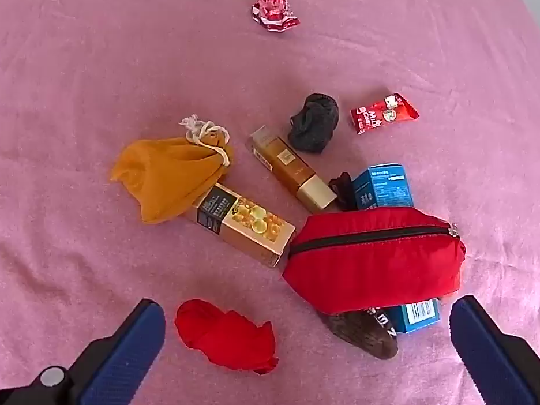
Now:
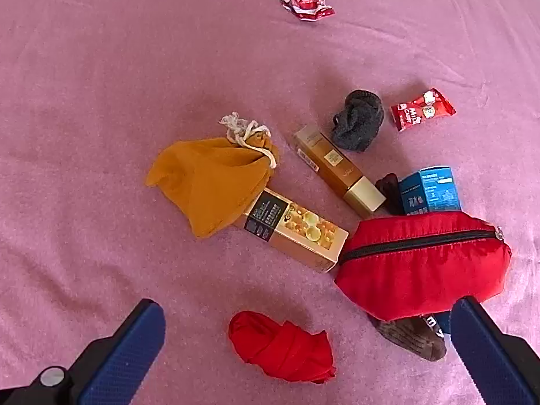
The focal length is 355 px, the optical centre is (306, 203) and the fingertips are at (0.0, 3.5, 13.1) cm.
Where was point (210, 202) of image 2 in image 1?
[158, 192]
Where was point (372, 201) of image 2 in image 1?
[322, 197]
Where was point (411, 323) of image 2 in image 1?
[359, 319]
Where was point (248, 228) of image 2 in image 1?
[200, 221]
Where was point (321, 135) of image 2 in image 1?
[275, 136]
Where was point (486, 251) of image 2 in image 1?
[436, 246]
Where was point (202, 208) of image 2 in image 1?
[151, 197]
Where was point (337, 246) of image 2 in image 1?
[282, 239]
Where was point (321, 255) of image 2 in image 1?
[266, 248]
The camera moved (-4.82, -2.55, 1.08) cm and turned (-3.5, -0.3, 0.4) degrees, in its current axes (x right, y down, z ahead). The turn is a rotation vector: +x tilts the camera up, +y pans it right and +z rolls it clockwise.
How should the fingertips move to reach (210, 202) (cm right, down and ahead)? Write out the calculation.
Match in image 1: (158, 192)
Lens distortion: too large to triangulate
Estimated depth ~ 27.3 cm
Right of the camera ~ -7.6 cm
Down from the camera ~ 0.0 cm
Offset = (right, down, depth) - fingertips = (-7.6, 0.0, 27.3) - (0.0, 3.5, 13.1) = (-7.6, -3.5, 14.2) cm
Would closing now pinch that exact spot? no
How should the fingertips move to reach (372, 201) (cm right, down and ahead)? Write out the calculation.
Match in image 1: (322, 197)
Lens distortion: small
Corrected for the turn = (322, 197) rotated by (3.5, 0.3, -0.4) degrees = (324, 175)
Shift in x = 324 - 372 = -48 px
Pixels from centre = 324 - 306 = 18 px
Depth = (focal length * move right - pixels from centre * move ahead) / shift = (355 * (-4.82) - 18 * 1.08) / (-48) = (-1711.1 - 19.44) / (-48) = -1730.54 / (-48) = 36.1 cm
Right of the camera = (x - centre x) * depth / focal length = (372 - 306) * 36.1 / 355 = 6.7 cm
Down from the camera = (y - centre y) * depth / focal length = (201 - 203) * 36.1 / 355 = -0.2 cm
Offset = (right, down, depth) - fingertips = (6.7, -0.2, 36.1) - (0.0, 3.5, 13.1) = (6.7, -3.7, 23.0) cm
Would closing now pinch that exact spot? no
